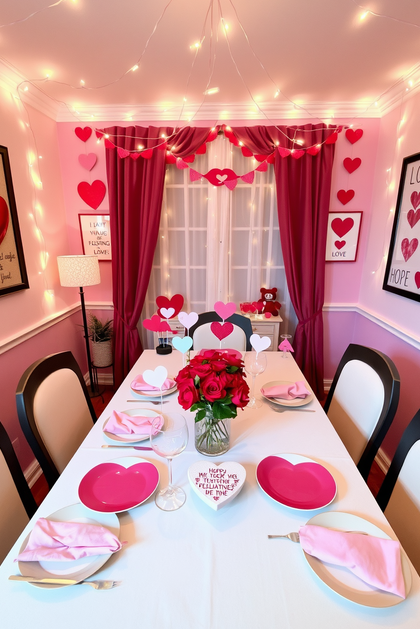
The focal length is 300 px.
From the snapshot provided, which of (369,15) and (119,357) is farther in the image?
(119,357)

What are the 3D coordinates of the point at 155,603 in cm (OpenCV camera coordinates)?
(-12, 62, 64)

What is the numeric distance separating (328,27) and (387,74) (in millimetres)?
716

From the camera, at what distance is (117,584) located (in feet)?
2.21

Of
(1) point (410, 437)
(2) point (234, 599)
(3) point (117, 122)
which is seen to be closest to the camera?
(2) point (234, 599)

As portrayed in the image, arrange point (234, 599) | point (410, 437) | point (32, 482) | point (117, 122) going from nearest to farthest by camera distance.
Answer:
1. point (234, 599)
2. point (410, 437)
3. point (32, 482)
4. point (117, 122)

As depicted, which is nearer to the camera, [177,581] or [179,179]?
[177,581]

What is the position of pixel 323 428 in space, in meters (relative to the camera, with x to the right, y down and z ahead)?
(0.45, 0.45, 1.20)

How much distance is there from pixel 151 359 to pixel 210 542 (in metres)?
1.14

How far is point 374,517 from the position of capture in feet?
2.72

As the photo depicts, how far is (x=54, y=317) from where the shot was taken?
92.6 inches

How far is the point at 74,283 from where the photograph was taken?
2.24m

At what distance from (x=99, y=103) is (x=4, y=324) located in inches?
72.6

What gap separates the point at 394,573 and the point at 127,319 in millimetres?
2384

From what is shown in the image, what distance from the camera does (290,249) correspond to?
253cm

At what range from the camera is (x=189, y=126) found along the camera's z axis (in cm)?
240

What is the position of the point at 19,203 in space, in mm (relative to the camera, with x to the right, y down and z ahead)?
(-1271, -739, 1996)

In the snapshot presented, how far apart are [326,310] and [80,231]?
7.66 ft

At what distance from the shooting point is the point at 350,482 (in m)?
0.94

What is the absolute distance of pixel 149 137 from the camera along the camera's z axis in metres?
2.36

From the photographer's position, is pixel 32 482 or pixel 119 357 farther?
pixel 119 357

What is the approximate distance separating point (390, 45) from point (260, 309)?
1.84m

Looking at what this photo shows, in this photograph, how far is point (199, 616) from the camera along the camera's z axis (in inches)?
24.7
